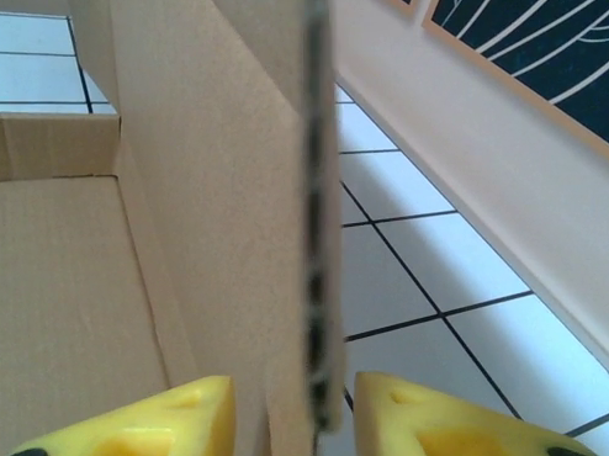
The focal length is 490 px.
From this vantage point, how far off is the surface at <144, 444>? 2.8 inches
Looking at this photo, is the surface at <541, 12> or the surface at <408, 8> farther from where the picture was taken? the surface at <408, 8>
the camera and the surface at <63, 295> more than 7 inches apart? yes
